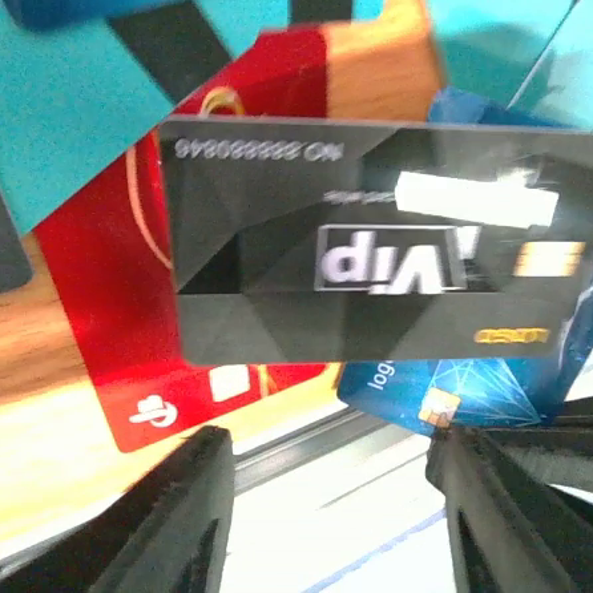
Stretching a string straight from the camera to each, which of the red card at 105,241 or the blue card at 422,396 needs more string? The blue card
A rangefinder aimed at the red card at 105,241 accidentally measured the blue card at 422,396 instead. Is the resulting reading for the red card at 105,241 too high or too low? Too high
In standard pixel coordinates, does the red card at 105,241 have a smaller x-coordinate than the blue card at 422,396? Yes
Someone behind the camera has a finger on the blue card at 422,396. Should I tell them to slide it left or right to reach the black VIP card at 333,241? Left
To help someone find the red card at 105,241, should I tell them to look right of the black VIP card at 333,241 in the image? No
